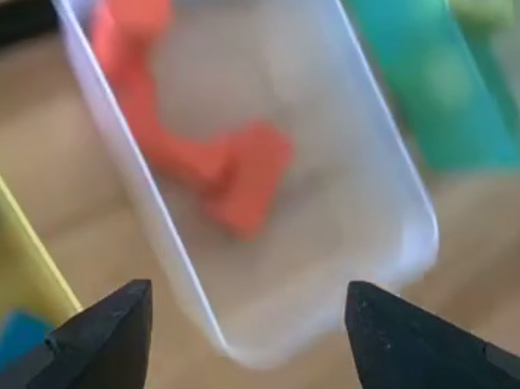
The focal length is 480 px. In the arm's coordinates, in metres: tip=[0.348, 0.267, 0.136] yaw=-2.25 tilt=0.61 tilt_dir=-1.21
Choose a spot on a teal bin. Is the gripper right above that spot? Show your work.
Teal bin: at (508, 82)
Spot straight below the gripper: (140, 305)
Error right in the picture ≈ 0.270 m
Error up in the picture ≈ 0.163 m
Picture right, in the arm's axes = (cos(yaw), sin(yaw)) = (cos(-2.25), sin(-2.25)) = (-0.628, -0.778)
Picture up, in the arm's axes = (-sin(yaw), cos(yaw)) = (0.778, -0.628)
Move = error right × picture right + error up × picture up = 0.270 × (-0.628, -0.778) + 0.163 × (0.778, -0.628) = (-0.043, -0.312) m
New position = tip + move = (0.348, 0.267) + (-0.043, -0.312) = (0.305, -0.045) m
Length of the move = √((-0.043)² + (-0.312)²) = 0.315 m
Lined up (within 0.02 m)? 0.315 ≥ 0.02, so no
